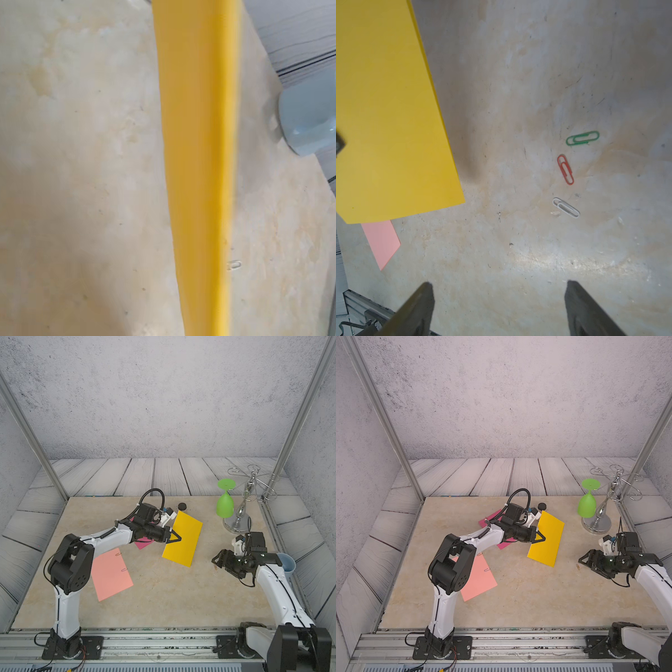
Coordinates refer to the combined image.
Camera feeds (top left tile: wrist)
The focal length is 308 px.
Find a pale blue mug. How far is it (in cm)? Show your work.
Position in the image: (320, 120)
Opposite edges: (305, 79), (330, 145)
Span in pixels = √((330 - 305)² + (145 - 79)²) = 71 px
Physical span ≈ 9.3 cm
Depth = focal length × physical span / span in pixels = 308 × 9.3 / 71 = 40.3 cm
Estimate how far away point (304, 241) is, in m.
0.438
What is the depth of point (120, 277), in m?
0.214
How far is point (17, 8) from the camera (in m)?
0.199
